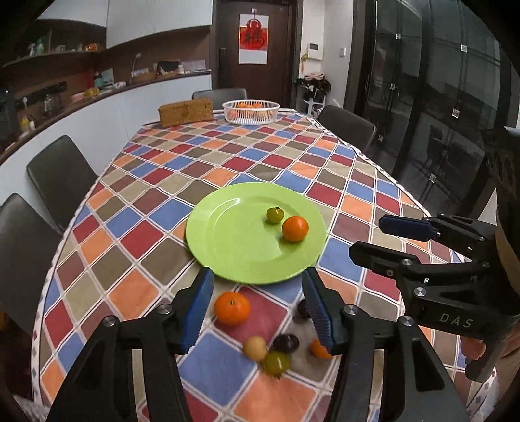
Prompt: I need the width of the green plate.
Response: Close to 21.5 cm.

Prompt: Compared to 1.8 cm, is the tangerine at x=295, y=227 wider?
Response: yes

